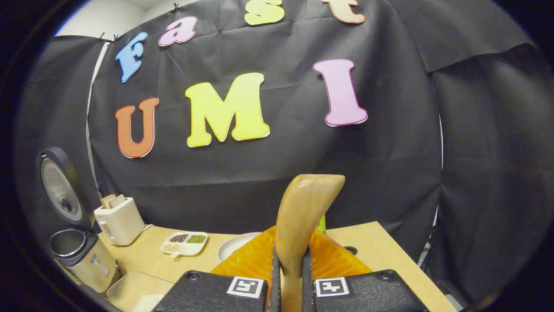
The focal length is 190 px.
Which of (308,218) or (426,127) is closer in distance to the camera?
(308,218)

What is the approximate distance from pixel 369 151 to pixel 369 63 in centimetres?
40.7

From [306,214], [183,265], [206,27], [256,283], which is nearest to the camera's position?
[256,283]

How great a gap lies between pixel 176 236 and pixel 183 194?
21.8cm

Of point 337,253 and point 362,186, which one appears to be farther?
point 362,186

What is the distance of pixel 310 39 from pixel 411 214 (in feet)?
3.181

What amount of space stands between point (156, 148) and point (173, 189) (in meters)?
0.213

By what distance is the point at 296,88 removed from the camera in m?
0.653

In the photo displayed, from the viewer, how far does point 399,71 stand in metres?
0.574

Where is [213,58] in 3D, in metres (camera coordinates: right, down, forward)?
(-0.281, -0.469, 0.662)

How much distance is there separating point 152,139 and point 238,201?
489 mm

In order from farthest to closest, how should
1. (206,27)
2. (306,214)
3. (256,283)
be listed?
(206,27) > (306,214) > (256,283)

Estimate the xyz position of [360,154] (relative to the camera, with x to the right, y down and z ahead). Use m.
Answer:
(0.311, -0.004, 0.648)

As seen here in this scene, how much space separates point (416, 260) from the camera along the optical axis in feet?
2.120

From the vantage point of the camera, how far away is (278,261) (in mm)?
87

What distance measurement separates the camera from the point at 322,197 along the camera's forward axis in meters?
0.081

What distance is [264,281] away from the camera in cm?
6.3

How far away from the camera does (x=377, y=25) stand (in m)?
0.551

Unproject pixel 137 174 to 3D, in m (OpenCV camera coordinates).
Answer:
(-0.659, 0.096, 0.692)

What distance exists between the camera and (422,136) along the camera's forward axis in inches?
22.94

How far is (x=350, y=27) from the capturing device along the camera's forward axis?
0.590m

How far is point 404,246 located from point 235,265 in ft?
3.199

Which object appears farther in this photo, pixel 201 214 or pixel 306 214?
pixel 201 214
